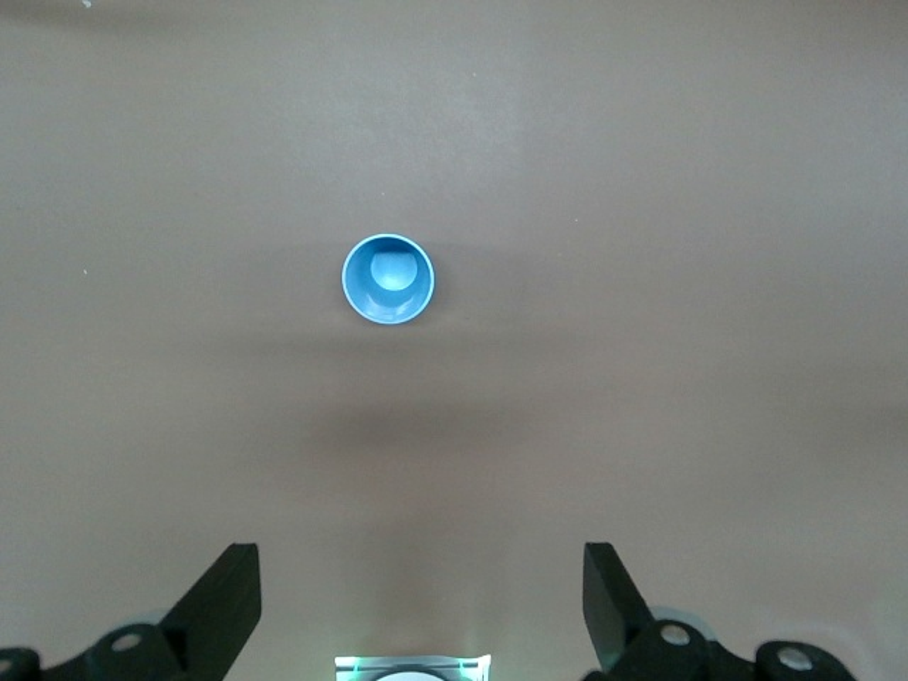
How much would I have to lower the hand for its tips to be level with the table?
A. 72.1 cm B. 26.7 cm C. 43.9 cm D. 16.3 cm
C
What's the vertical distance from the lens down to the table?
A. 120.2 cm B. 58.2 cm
B
